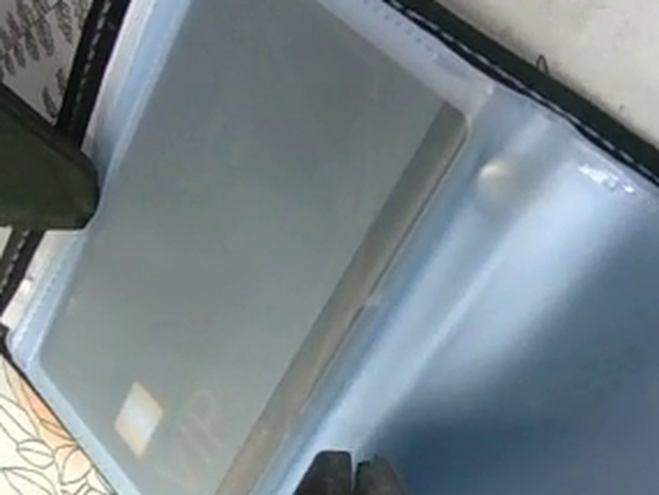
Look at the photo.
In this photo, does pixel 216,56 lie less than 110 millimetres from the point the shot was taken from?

no

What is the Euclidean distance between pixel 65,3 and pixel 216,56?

43 millimetres

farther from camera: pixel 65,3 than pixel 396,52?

yes

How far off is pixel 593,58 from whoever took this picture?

134 millimetres

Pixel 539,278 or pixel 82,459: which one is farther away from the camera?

pixel 82,459

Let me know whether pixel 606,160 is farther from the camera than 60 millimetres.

yes

